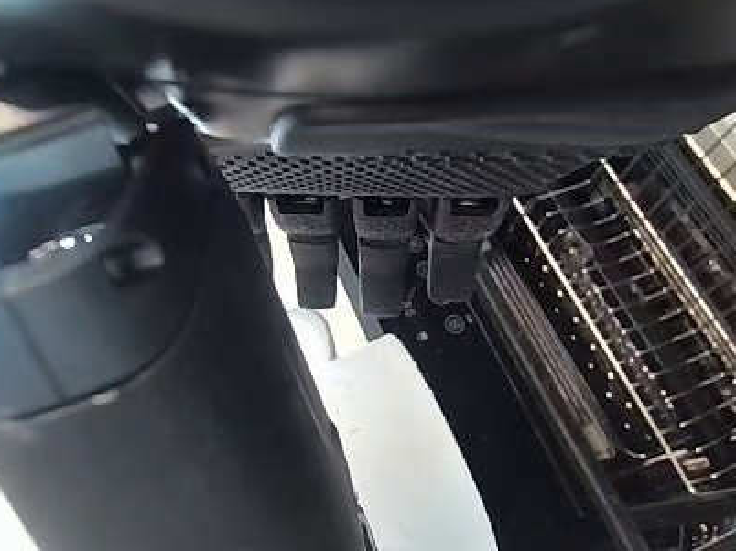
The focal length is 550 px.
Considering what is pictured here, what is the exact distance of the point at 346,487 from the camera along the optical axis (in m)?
0.073

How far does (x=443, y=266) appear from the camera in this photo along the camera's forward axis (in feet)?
0.505

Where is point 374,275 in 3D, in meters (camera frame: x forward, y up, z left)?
(0.174, 0.000, -0.002)

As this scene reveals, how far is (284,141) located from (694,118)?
4.0 centimetres

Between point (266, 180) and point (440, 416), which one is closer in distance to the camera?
point (266, 180)

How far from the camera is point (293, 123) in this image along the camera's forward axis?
5.2cm

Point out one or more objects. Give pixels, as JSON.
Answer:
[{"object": "cup", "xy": [407, 469]}]

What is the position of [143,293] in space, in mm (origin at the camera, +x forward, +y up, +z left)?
(48, -2, 20)

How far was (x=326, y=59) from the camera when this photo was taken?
4.7cm

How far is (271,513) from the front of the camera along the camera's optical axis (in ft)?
0.197

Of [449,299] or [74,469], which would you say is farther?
[449,299]

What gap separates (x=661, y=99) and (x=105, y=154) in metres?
0.052

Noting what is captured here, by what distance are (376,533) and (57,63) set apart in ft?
0.515

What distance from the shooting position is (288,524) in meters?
0.062

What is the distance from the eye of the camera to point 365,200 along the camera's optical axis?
14.9 centimetres

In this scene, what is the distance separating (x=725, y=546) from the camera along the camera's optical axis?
375 mm

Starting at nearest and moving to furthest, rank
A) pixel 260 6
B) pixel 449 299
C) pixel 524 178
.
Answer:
pixel 260 6 → pixel 524 178 → pixel 449 299

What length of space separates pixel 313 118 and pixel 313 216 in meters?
0.097
